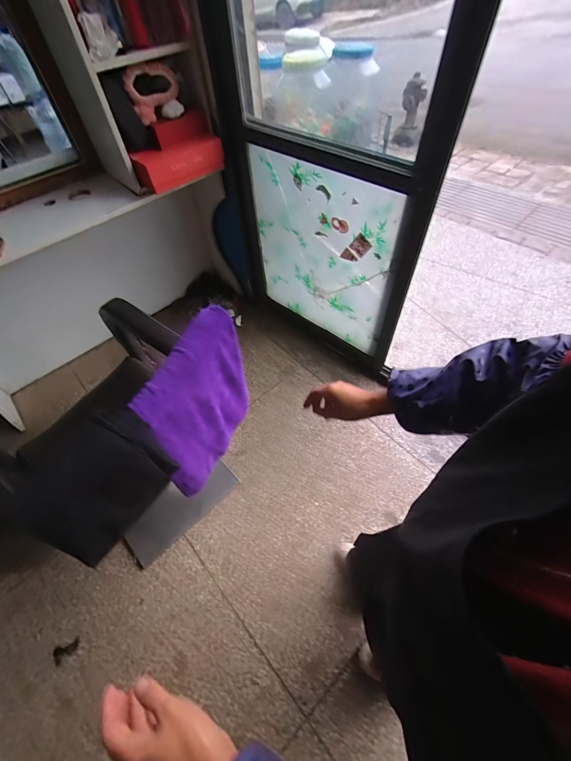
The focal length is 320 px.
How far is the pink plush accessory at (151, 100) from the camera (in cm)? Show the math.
Endpoints: (150, 62), (150, 125)
True span ≈ 21.7 cm
Apparent span = 125 - 62 = 63 px
Distance = focal length * true span / apparent span = 320 * 21.7 / 63 = 110.2 cm
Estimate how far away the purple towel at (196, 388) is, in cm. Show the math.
Endpoints: (213, 304), (187, 496)
True span ≈ 44.5 cm
Apparent span = sqrt((213 - 187)^2 + (496 - 304)^2) = 194 px
Distance = focal length * true span / apparent span = 320 * 44.5 / 194 = 73.4 cm
